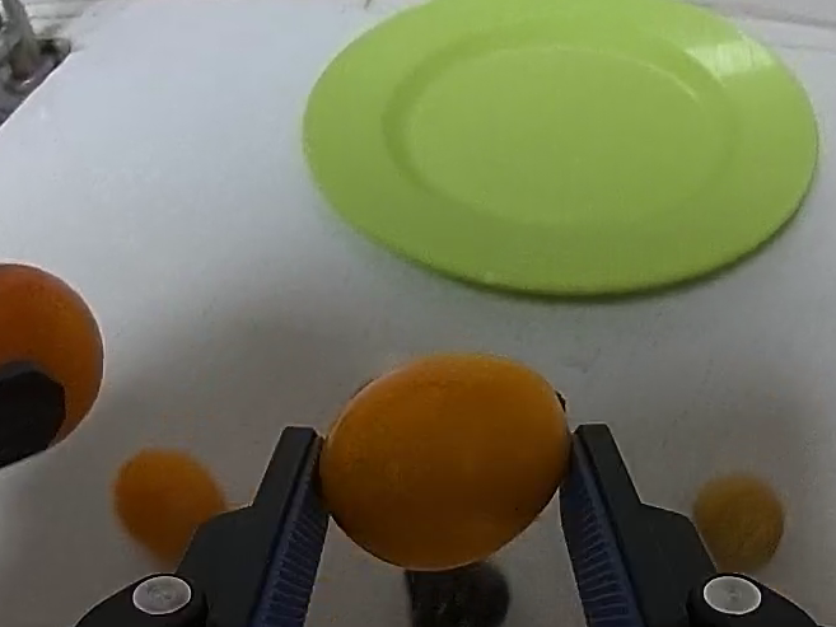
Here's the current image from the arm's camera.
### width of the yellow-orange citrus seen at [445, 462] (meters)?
0.036 m

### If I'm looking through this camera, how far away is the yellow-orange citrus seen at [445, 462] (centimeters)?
10.3 cm

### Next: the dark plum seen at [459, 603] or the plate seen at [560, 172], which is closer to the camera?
the dark plum

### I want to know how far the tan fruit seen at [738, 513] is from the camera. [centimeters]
18.8 cm

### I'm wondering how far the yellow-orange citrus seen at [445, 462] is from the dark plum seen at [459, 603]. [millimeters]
96 mm

